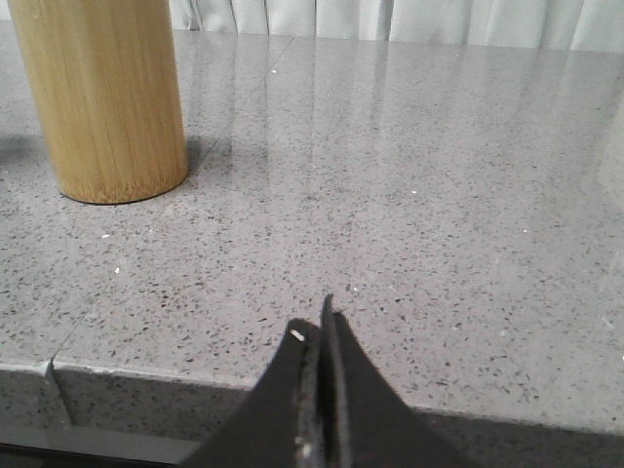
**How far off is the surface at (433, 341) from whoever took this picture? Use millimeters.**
about 200 millimeters

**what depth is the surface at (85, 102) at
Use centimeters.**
about 25.5 centimeters

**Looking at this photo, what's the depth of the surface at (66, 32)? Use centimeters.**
about 23.7 centimeters

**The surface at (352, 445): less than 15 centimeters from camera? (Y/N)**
Y

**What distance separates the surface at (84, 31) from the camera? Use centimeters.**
about 23.8 centimeters

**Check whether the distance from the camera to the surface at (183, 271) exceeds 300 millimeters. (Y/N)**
N

